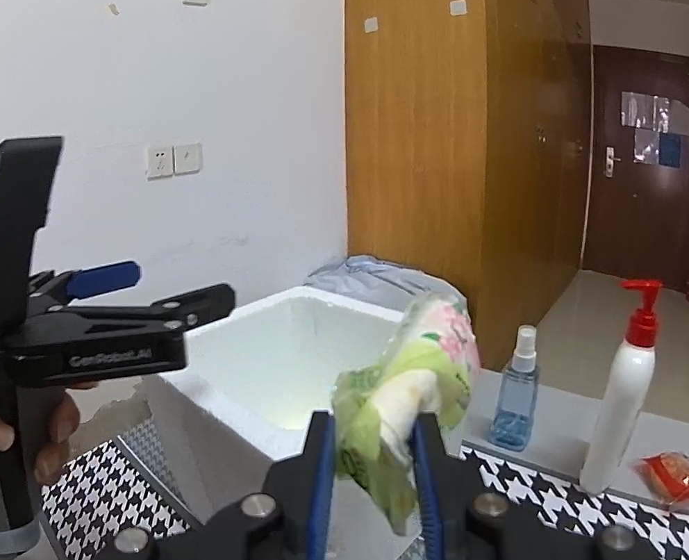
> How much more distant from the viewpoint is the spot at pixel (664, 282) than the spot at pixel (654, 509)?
2648 mm
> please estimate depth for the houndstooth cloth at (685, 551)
213 mm
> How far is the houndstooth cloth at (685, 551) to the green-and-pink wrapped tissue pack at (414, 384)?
343 mm
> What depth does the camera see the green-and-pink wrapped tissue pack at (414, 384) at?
115 mm
